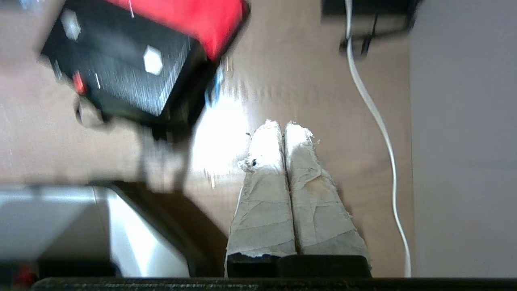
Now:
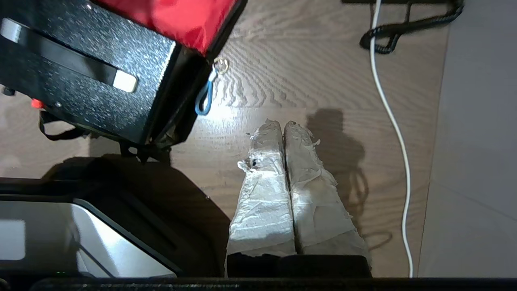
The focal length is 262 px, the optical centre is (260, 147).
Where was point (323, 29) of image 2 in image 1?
[309, 43]
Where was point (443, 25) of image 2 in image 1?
[403, 37]
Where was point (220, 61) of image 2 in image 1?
[227, 68]
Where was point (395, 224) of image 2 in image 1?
[386, 209]
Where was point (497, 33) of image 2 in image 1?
[439, 34]
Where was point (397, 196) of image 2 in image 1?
[385, 182]
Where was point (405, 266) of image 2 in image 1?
[401, 253]
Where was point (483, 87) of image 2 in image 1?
[437, 74]
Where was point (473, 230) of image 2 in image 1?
[451, 194]
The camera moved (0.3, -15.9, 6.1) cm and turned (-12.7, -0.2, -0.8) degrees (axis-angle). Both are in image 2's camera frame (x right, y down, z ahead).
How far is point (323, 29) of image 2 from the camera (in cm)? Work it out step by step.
In image 1: (309, 43)
Lens distortion: small
Corrected for the turn = (309, 43) rotated by (12.7, 0.2, 0.8) degrees = (318, -31)
Shift in y = -31 − 29 = -60 px
Pixels from centre = -31 − 147 = -178 px
Depth = (focal length × move down − pixels from centre × move ahead) / shift = (262 × (-15.9) − (-178) × 6.1) / (-60) = (-4165.8 − (-1085.8)) / (-60) = -3080 / (-60) = 51.3 cm
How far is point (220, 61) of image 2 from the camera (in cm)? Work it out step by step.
In image 1: (227, 68)
Lens distortion: small
Corrected for the turn = (227, 68) rotated by (12.7, 0.2, 0.8) degrees = (226, -2)
Shift in y = -2 − 61 = -63 px
Pixels from centre = -2 − 147 = -149 px
Depth = (focal length × move down − pixels from centre × move ahead) / shift = (262 × (-15.9) − (-149) × 6.1) / (-63) = (-4165.8 − (-908.9)) / (-63) = -3256.9 / (-63) = 51.7 cm
